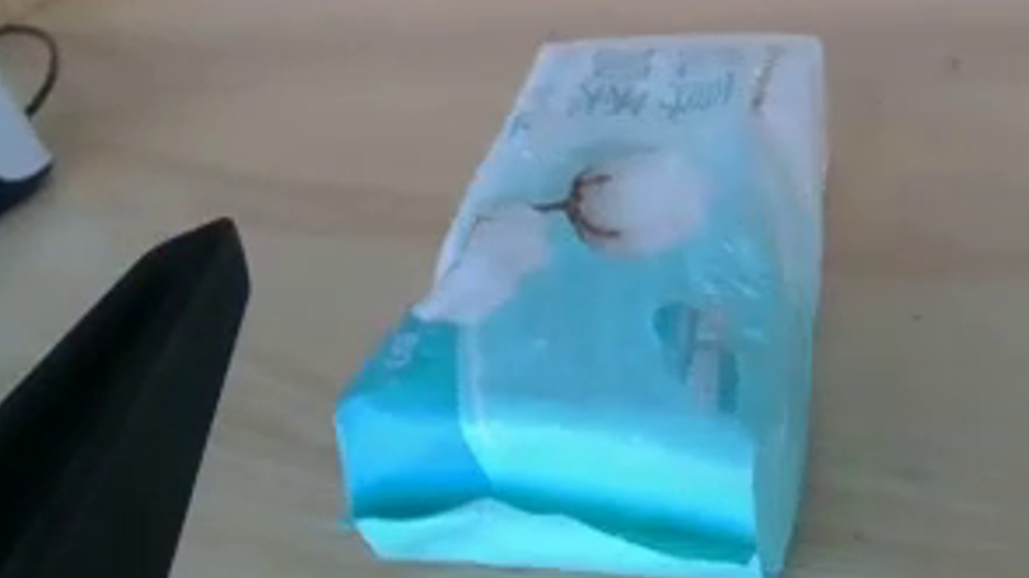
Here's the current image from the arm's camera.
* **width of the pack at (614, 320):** 10 centimeters.
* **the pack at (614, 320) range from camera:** 29 centimeters.
